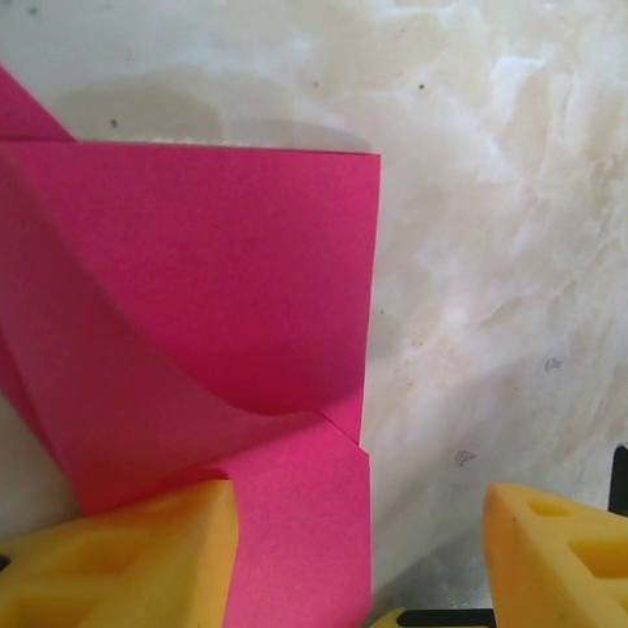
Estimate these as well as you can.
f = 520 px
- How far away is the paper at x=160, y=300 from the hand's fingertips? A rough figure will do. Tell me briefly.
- My estimate: 5 cm.
